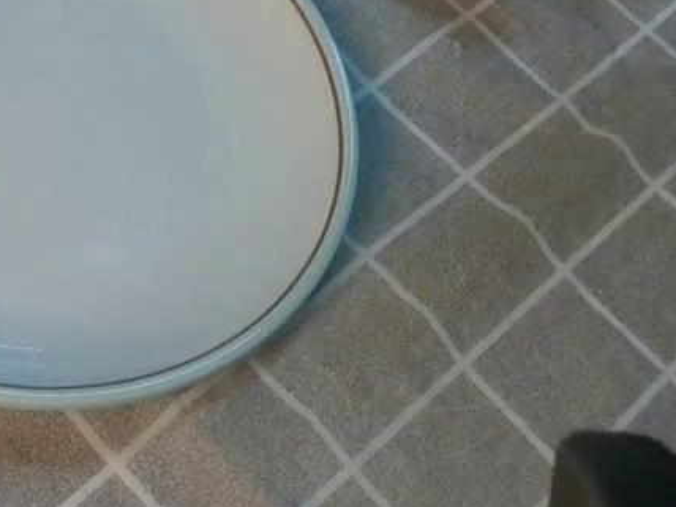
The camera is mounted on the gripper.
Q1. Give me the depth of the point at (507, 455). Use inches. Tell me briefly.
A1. That's 15.4 inches.

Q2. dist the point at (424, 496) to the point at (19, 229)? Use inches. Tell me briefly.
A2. Looks like 4.9 inches.

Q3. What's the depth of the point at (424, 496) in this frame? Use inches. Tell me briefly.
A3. That's 14.8 inches.

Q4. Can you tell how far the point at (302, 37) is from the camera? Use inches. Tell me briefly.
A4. 16.4 inches, roughly.

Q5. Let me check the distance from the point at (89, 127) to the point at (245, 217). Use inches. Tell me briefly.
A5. The distance is about 2.0 inches.

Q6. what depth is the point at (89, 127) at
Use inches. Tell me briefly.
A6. Around 15.3 inches.

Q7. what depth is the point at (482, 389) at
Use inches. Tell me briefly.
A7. It's roughly 15.6 inches from the lens.

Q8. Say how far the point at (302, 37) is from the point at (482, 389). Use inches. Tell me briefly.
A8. That's roughly 4.4 inches.

